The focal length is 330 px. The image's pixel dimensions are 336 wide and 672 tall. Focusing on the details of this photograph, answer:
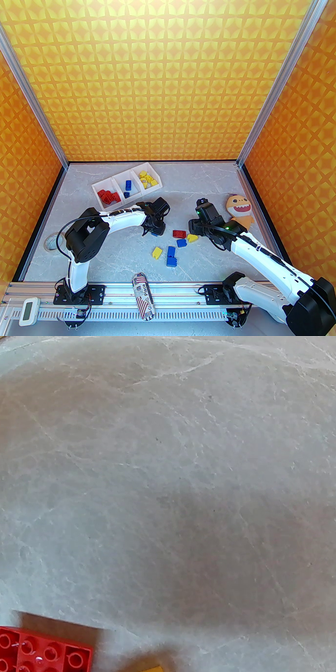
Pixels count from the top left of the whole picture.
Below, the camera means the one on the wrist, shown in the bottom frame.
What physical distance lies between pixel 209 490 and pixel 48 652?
14.5 cm

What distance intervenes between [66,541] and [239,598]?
0.118m

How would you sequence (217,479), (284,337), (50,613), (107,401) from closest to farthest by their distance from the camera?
1. (50,613)
2. (217,479)
3. (107,401)
4. (284,337)

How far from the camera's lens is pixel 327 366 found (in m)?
0.257

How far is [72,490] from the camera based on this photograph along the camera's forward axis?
0.221 metres

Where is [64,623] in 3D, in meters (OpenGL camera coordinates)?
(-0.067, -0.076, -0.193)

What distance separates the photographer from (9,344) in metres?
0.272

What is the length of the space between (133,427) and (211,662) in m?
0.170

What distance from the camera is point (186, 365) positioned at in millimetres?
253

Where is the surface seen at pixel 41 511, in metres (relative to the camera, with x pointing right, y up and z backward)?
(-0.088, -0.004, -0.216)

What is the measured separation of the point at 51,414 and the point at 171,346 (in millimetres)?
117

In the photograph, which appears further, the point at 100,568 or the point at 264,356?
the point at 264,356

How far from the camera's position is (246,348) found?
0.260 m

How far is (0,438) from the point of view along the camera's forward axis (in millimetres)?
236

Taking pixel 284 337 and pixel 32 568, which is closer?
pixel 32 568

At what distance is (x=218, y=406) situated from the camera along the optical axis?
0.240 meters

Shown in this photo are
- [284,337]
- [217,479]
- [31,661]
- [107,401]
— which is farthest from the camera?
[284,337]

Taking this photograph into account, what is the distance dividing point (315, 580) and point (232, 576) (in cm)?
6.0

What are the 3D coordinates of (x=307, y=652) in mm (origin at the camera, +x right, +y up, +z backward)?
(95, -95, -186)

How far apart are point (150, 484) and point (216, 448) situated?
54 mm

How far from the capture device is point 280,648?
0.188 metres

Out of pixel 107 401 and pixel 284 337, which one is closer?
pixel 107 401

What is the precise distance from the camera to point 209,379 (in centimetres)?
24.8
